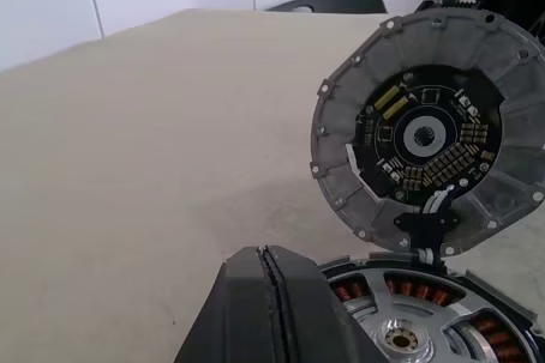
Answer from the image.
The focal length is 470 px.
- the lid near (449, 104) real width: 3.5 inches
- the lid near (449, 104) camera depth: 6.5 inches
